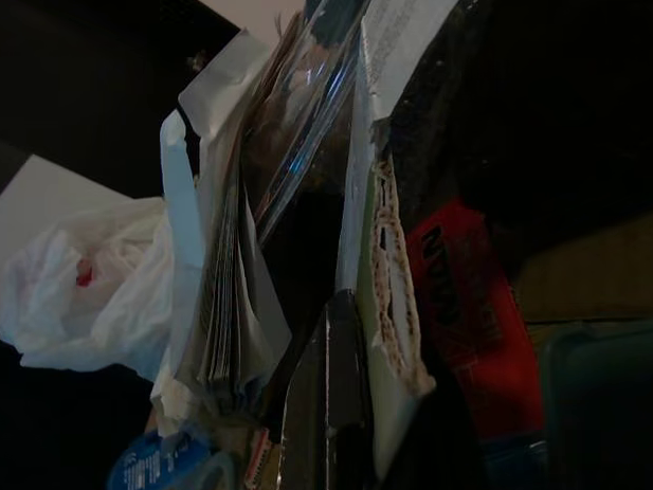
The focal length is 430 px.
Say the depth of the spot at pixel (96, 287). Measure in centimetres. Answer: 78.3
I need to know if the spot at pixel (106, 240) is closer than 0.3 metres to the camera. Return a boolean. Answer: False
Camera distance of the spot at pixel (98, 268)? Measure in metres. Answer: 0.806
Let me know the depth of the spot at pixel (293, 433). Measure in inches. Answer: 2.8
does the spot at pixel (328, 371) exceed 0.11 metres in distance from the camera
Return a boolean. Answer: False
